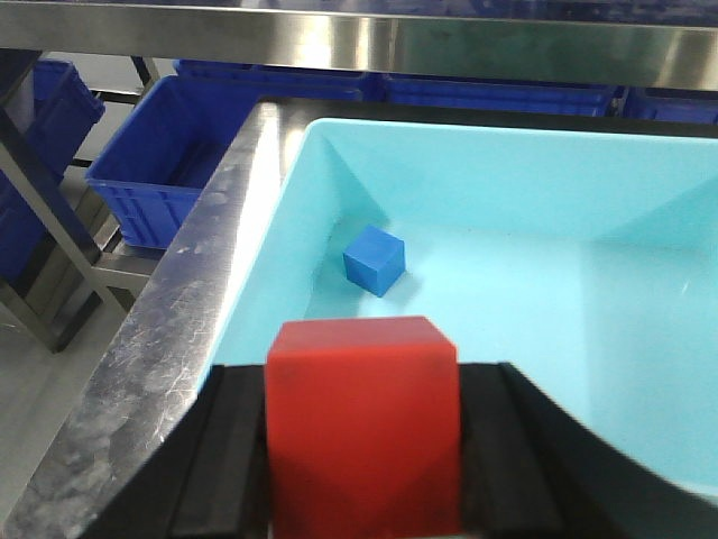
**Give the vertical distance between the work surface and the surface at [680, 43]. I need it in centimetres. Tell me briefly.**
It's 8.8cm up.

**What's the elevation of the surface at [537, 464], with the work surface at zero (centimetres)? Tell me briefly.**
Its height is 26.0cm.

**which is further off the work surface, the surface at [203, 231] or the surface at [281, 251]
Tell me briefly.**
It's the surface at [281, 251].

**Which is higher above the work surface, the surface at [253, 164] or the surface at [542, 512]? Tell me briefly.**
It's the surface at [542, 512].

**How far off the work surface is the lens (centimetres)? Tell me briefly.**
The camera is at 34.7cm.

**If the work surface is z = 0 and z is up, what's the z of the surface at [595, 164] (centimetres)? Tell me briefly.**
It's 8.1cm up.

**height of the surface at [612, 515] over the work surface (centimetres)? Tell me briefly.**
It's 27.7cm up.

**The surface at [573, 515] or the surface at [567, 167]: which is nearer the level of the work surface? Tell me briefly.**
The surface at [567, 167] is lower.

